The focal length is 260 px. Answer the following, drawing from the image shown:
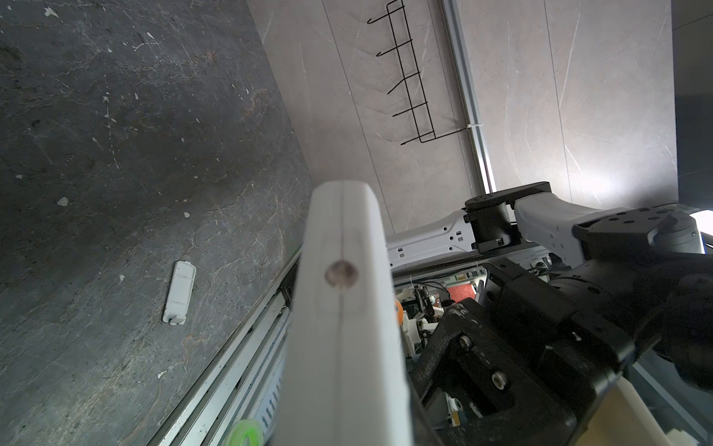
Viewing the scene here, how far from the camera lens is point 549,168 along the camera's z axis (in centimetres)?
72.5

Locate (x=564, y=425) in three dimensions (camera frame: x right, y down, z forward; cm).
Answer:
(8.2, 7.5, 10.7)

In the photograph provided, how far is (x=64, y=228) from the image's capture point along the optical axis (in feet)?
0.669

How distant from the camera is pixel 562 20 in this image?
618 millimetres

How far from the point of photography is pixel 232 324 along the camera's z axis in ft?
1.122

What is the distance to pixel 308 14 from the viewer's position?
26.69 inches

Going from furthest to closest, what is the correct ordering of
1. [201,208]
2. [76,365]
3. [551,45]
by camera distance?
[551,45] > [201,208] > [76,365]

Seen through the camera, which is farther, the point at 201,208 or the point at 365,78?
the point at 365,78

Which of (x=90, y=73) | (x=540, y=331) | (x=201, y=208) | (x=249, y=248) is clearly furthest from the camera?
(x=249, y=248)

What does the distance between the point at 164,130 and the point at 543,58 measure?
2.738 feet

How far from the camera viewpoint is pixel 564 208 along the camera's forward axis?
1.061 feet

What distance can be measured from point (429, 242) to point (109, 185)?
0.424 m

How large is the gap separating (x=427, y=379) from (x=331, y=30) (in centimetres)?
79.2

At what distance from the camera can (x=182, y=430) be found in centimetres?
25.4

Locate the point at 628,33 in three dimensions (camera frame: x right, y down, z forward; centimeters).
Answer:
(65.1, -42.2, 61.1)

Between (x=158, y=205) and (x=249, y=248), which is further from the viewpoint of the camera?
(x=249, y=248)

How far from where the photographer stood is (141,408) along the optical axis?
0.745 feet

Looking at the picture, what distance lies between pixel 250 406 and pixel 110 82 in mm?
380

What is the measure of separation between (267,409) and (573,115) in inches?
35.76

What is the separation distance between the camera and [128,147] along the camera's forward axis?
10.48 inches

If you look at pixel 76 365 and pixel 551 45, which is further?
pixel 551 45

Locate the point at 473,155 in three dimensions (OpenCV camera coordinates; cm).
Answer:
(32.9, -17.8, 73.3)

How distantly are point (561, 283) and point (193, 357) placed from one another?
0.341 metres
